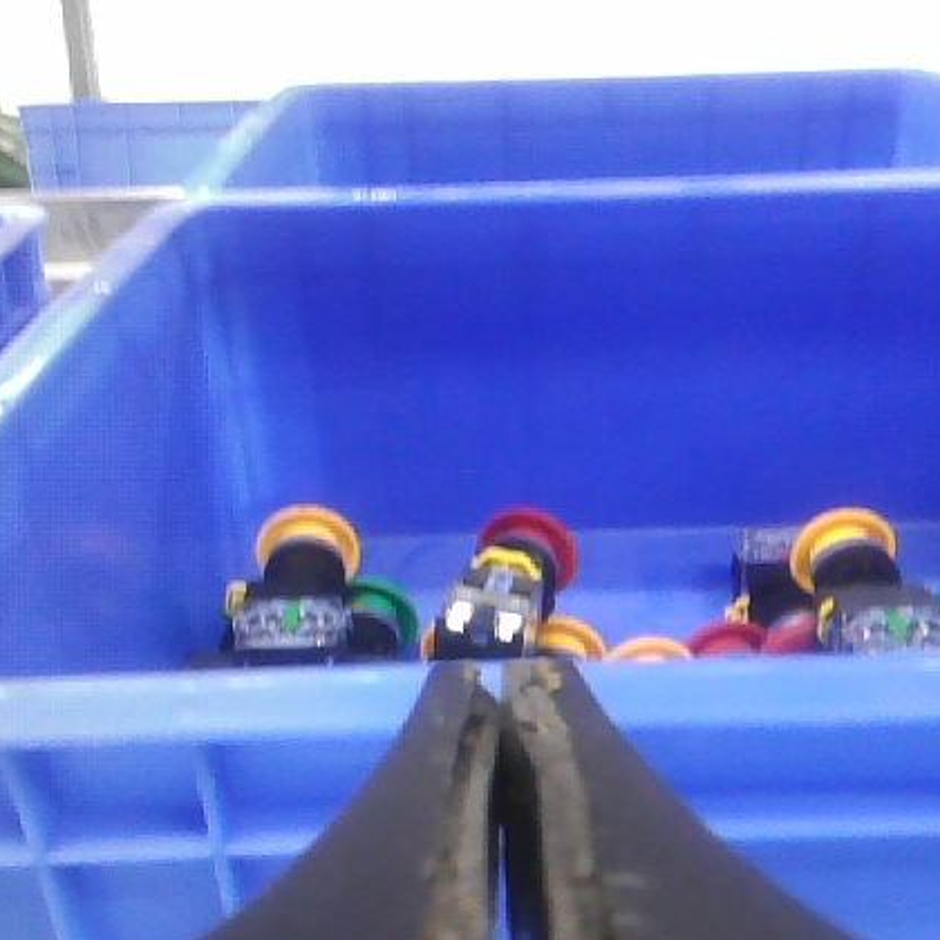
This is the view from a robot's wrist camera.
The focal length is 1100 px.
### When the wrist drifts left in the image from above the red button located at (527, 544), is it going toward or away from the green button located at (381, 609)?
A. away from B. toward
B.

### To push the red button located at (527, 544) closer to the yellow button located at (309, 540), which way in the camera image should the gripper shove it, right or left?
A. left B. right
A.

